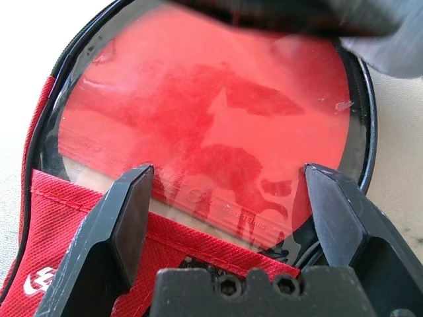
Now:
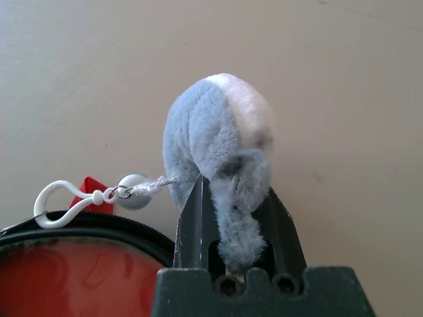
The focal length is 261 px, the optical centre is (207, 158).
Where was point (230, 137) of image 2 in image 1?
out of view
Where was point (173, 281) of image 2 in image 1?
on the gripper
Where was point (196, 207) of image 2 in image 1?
on the gripper
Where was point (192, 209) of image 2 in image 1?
on the gripper
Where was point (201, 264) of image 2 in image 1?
on the gripper
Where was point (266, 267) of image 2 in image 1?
on the gripper
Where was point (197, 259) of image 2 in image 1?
on the gripper
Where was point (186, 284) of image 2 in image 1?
on the gripper
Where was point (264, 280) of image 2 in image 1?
on the gripper
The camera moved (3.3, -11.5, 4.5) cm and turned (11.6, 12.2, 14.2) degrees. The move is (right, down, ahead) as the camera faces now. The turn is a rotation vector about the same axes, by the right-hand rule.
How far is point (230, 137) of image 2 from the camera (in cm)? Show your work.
Match in image 1: out of view, so can't triangulate
Depth ≈ 8.9 cm
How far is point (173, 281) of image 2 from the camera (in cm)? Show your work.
Match in image 1: it moves with the camera, so can't triangulate
Depth ≈ 6.1 cm
